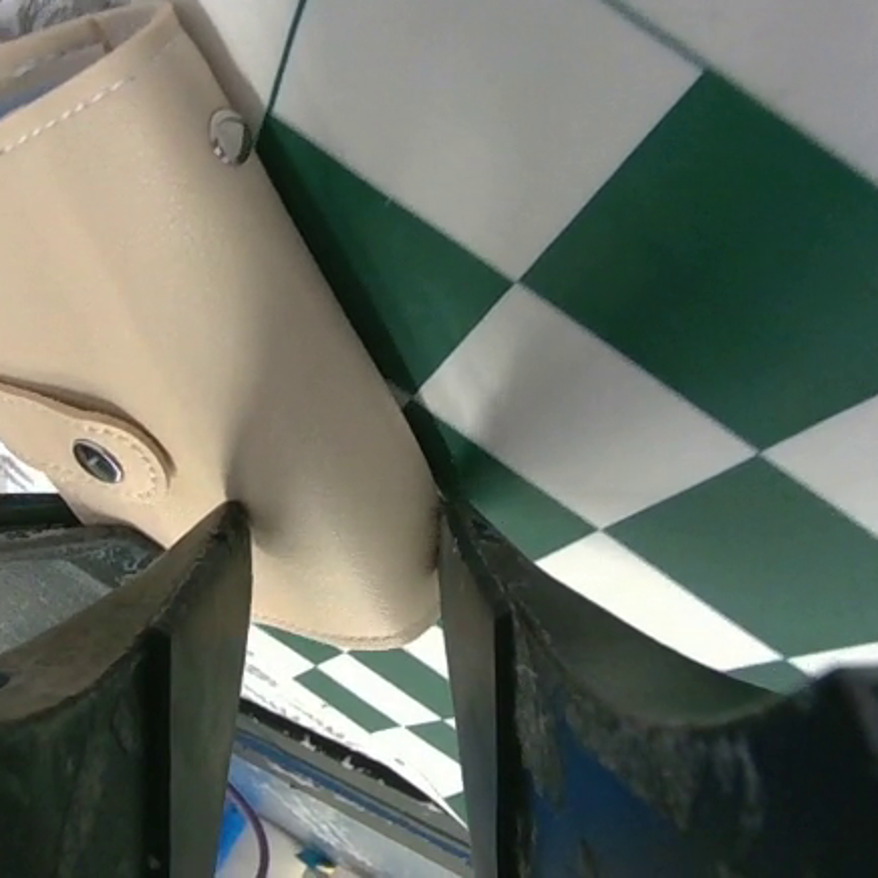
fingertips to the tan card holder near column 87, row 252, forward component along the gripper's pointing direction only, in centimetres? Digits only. 0.6
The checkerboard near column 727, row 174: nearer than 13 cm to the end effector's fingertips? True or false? True
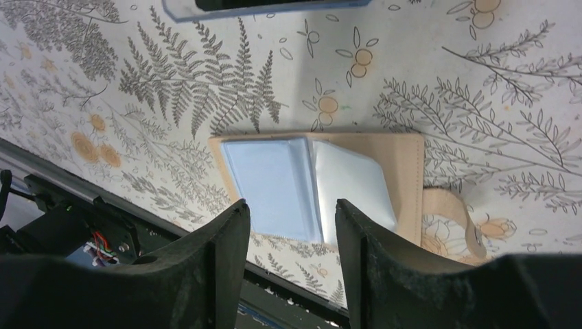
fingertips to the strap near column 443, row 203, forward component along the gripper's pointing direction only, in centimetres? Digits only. 2.4
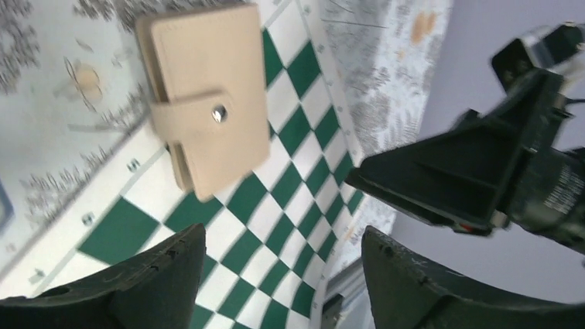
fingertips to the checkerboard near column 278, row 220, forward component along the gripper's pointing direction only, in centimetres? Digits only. 10.3
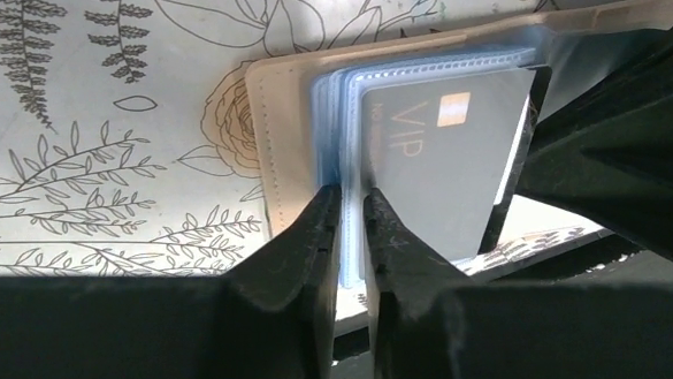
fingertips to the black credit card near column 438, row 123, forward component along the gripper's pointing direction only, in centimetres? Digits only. 1.1
